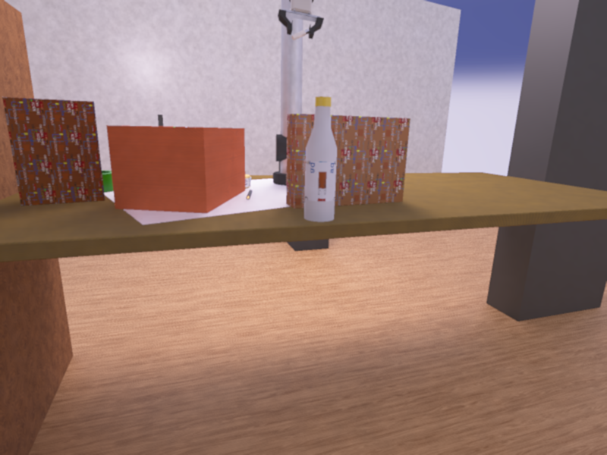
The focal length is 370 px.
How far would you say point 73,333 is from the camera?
59.81 inches

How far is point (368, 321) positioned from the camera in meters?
1.67

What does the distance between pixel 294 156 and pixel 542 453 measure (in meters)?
1.02

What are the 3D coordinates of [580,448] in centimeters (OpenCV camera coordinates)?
(75.6, 60.3, 102.2)

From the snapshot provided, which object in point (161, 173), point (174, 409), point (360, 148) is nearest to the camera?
point (161, 173)

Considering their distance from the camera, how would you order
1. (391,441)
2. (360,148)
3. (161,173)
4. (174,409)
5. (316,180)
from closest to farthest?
(316,180)
(161,173)
(360,148)
(391,441)
(174,409)

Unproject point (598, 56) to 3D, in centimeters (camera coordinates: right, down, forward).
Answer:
(114.7, -66.6, 145.9)

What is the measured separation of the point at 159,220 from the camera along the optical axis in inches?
27.75

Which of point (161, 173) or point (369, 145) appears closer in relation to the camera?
point (161, 173)

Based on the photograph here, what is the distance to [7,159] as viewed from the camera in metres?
0.94

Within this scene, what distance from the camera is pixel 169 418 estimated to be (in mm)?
1089

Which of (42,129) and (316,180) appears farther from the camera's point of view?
(42,129)

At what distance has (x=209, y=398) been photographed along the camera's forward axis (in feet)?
3.85

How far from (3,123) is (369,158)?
35.66 inches

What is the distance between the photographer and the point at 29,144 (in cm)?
77.8

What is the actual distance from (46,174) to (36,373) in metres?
0.60

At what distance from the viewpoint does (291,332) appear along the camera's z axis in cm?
156.6

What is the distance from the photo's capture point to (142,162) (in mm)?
757

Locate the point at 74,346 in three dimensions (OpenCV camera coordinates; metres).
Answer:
(-0.871, 0.455, 1.427)

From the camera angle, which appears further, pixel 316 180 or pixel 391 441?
pixel 391 441

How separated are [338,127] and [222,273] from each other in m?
1.53

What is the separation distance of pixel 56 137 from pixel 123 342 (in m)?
0.94

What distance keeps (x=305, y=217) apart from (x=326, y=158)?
123 millimetres
